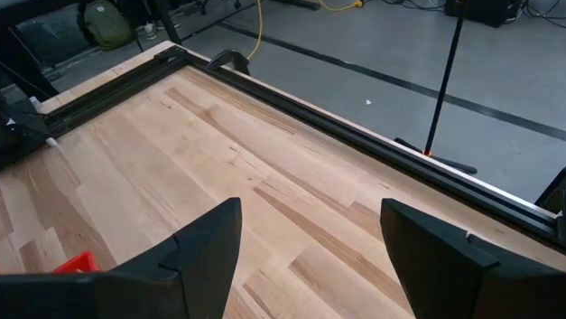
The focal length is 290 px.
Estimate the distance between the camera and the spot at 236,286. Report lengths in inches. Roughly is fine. 12 in
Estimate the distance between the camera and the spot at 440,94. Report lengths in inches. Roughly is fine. 44 in
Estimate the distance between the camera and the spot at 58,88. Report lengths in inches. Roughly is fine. 108 in
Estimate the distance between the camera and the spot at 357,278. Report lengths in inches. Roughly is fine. 12 in
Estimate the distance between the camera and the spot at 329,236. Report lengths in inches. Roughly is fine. 13 in
